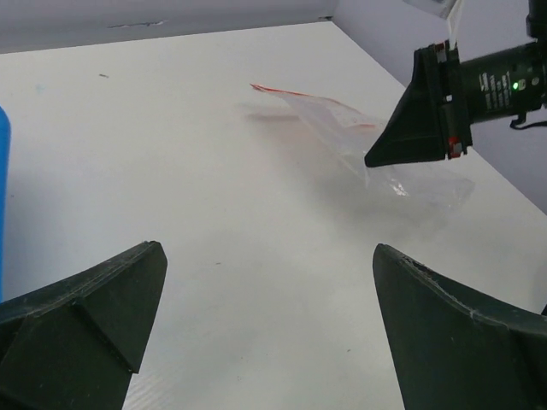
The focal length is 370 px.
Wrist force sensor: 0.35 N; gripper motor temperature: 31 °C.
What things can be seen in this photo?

There is a pale tabletop, a clear bag with a red edge, a black robot gripper on an arm, two dark fingers at the bottom, and part of something blue at the left edge.

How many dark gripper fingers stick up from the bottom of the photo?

Two fingers.

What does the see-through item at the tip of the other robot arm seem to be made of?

It seems to be made of thin, clear plastic.

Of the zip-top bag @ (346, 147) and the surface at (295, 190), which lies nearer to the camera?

surface at (295, 190)

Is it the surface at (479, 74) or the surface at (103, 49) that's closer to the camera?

surface at (479, 74)

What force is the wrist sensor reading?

The wrist force sensor reads 0.35 N.

